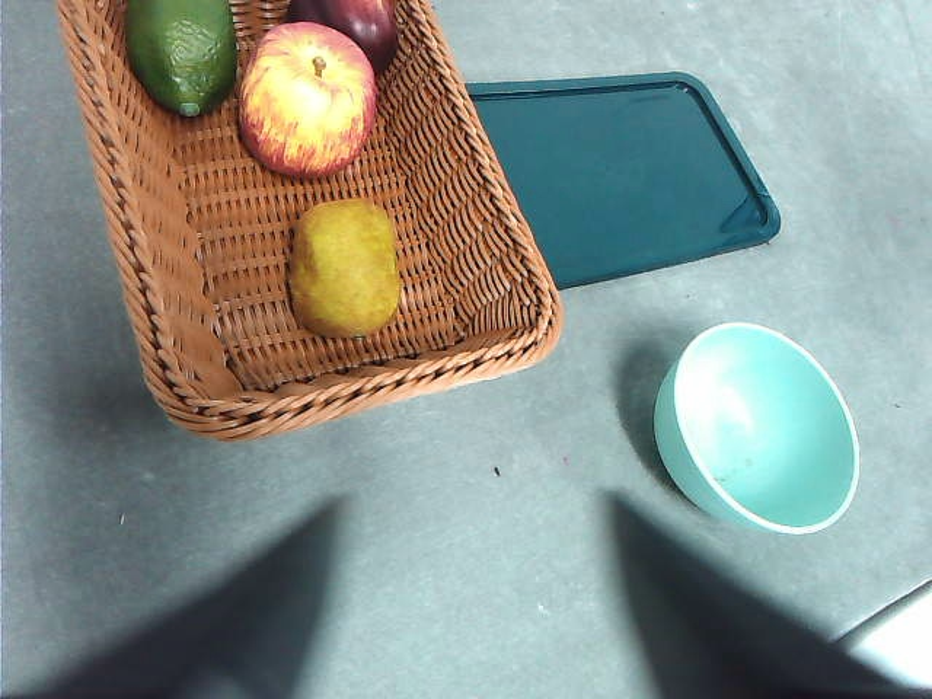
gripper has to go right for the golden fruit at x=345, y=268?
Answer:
nope
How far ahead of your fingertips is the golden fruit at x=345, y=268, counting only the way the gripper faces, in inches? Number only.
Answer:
8.0
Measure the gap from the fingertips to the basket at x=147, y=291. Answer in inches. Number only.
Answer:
8.3
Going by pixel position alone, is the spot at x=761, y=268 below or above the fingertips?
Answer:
above
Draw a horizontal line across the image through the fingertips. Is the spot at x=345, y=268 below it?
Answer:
nope
